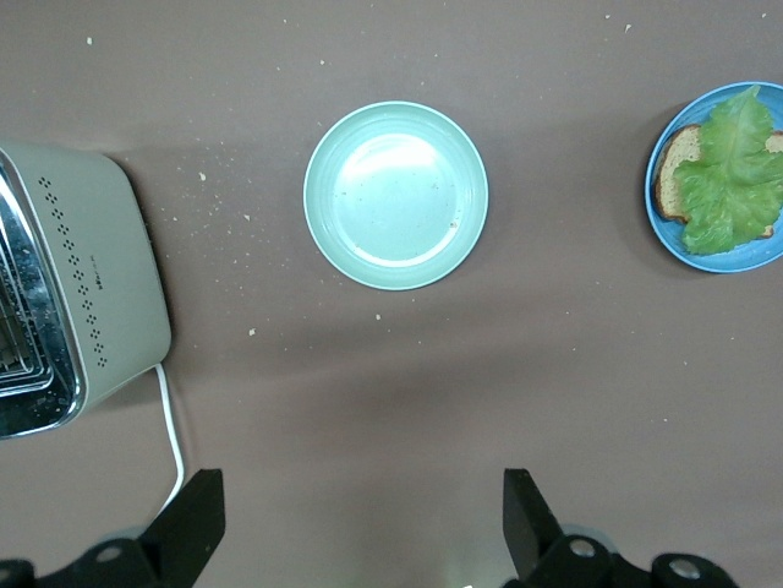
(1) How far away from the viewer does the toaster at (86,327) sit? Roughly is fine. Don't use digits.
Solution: forty centimetres
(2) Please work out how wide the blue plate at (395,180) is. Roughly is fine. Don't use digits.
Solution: twenty centimetres
